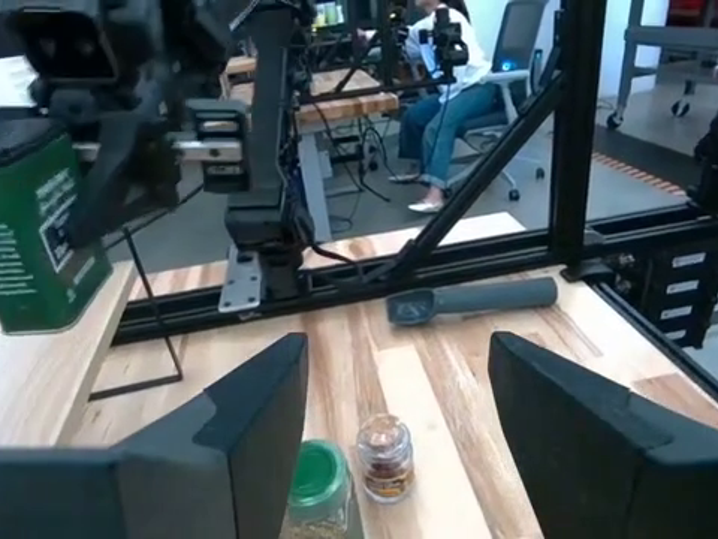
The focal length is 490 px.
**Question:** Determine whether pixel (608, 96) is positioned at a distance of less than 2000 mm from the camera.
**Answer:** no

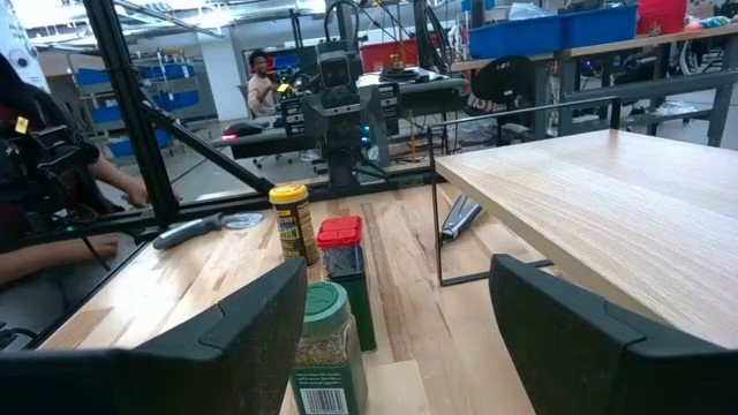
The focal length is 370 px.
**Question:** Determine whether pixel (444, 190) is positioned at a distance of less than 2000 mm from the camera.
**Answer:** yes

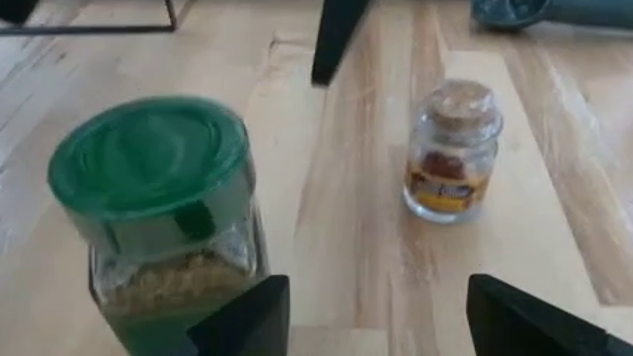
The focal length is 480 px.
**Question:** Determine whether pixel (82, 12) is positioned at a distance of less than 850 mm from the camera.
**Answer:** yes

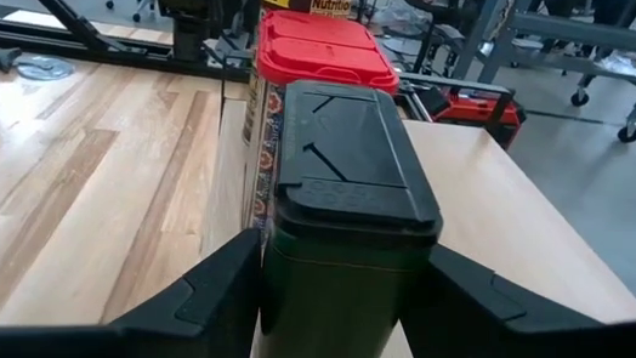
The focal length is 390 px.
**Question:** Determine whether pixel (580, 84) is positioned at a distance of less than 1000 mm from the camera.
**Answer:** no

